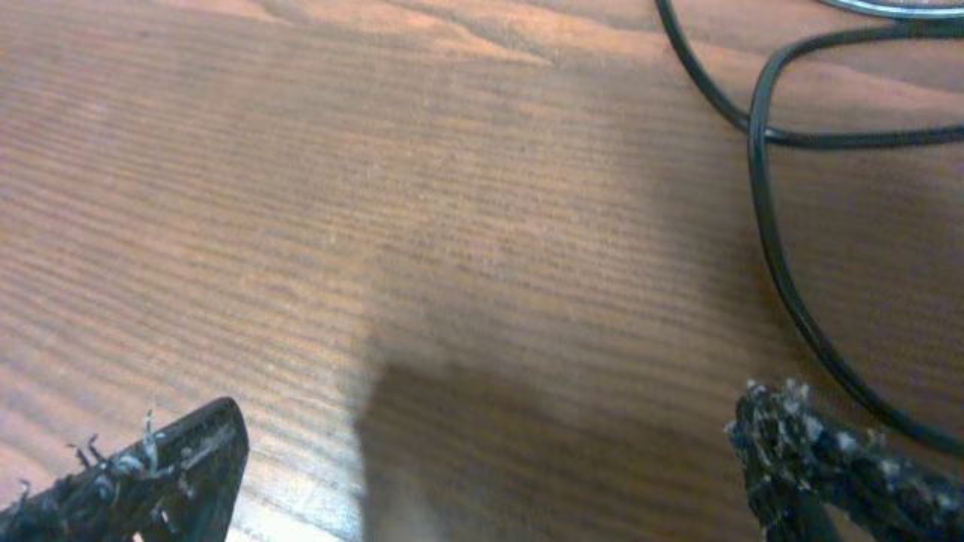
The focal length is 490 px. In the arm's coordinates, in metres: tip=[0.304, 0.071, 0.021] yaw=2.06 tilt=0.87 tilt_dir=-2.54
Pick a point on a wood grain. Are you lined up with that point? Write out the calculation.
Wood grain: pixel (377, 213)
Where the gripper would land if it went straight down: (491, 458)
Error right in the picture ≈ -0.034 m
Error up in the picture ≈ 0.069 m
Picture right, in the arm's axes = (cos(yaw), sin(yaw)) = (cos(2.06), sin(2.06)) = (-0.470, 0.883)
Picture up, in the arm's axes = (-sin(yaw), cos(yaw)) = (-0.883, -0.470)
Move = error right · picture right + error up · picture up = -0.034 · (-0.470, 0.883) + 0.069 · (-0.883, -0.470) = (-0.045, -0.062) m
Goal = tip + move = (0.304, 0.071) + (-0.045, -0.062) = (0.259, 0.009) m
Distance to move = √((-0.045)² + (-0.062)²) = 0.077 m
Lined up (within 0.02 m)? 0.077 ≥ 0.02, so no
